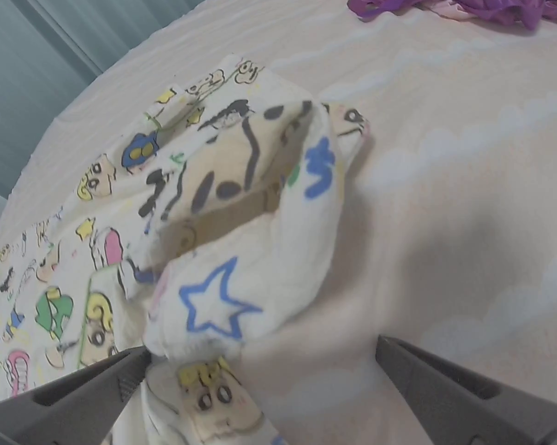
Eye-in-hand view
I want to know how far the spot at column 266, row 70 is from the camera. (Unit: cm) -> It's 18.1 cm away.
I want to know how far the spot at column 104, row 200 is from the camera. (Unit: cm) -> It's 16.0 cm away.
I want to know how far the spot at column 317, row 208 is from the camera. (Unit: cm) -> It's 7.1 cm away.
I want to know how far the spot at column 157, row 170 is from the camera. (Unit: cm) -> It's 15.1 cm away.
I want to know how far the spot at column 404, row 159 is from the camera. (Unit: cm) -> It's 10.8 cm away.
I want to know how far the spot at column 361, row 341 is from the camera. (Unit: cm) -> It's 8.1 cm away.
